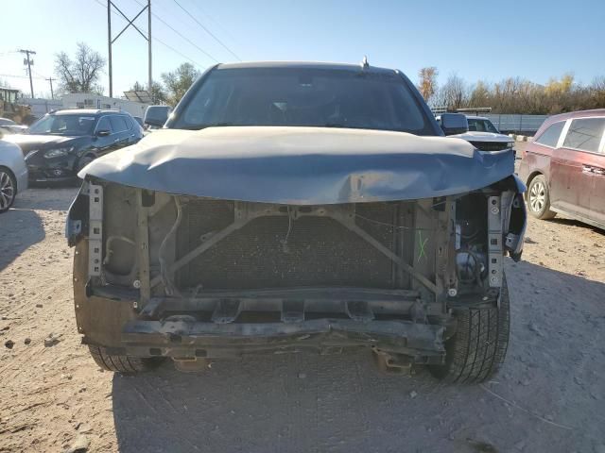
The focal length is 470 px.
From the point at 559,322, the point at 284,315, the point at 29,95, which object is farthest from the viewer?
the point at 29,95

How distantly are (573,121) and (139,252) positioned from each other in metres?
7.70

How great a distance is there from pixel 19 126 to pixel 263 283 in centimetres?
2145

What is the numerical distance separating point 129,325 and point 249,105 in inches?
79.8

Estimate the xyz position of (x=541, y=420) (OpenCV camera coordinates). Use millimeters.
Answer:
(1373, 1118, 2701)

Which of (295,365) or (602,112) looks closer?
(295,365)

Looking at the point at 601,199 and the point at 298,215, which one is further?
the point at 601,199

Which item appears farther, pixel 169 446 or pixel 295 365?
pixel 295 365

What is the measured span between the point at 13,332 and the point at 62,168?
25.8 feet

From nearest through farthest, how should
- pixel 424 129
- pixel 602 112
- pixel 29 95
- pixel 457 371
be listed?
pixel 457 371 → pixel 424 129 → pixel 602 112 → pixel 29 95

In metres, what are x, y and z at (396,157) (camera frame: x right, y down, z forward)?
(0.45, -0.33, 2.23)

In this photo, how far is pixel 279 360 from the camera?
3.29 metres

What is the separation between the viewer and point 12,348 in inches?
134

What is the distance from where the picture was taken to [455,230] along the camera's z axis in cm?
239

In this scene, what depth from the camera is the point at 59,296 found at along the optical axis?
14.4 ft

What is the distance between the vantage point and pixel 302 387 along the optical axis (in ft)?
9.76

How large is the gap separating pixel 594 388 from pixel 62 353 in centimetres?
361

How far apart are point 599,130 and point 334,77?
522 cm

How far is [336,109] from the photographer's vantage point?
141 inches

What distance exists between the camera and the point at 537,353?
11.4ft

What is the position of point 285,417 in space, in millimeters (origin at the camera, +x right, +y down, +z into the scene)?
(-99, 1085, 2662)

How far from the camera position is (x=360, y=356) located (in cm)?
338

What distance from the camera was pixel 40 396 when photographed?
282 centimetres
